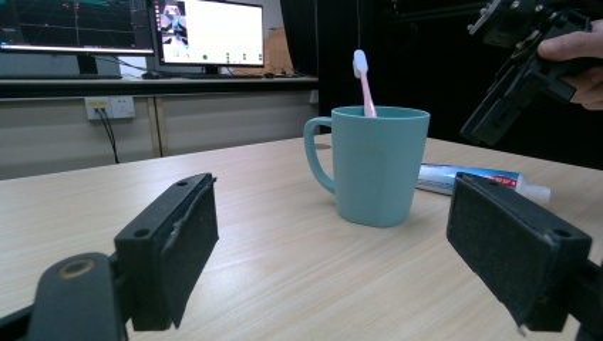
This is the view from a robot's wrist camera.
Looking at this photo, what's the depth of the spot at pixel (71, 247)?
9.6 in

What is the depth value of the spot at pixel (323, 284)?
8.1 in

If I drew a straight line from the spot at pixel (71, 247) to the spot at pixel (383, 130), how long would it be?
10.4 in

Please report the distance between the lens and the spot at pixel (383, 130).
9.6 in

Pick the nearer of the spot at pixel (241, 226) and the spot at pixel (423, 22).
the spot at pixel (241, 226)

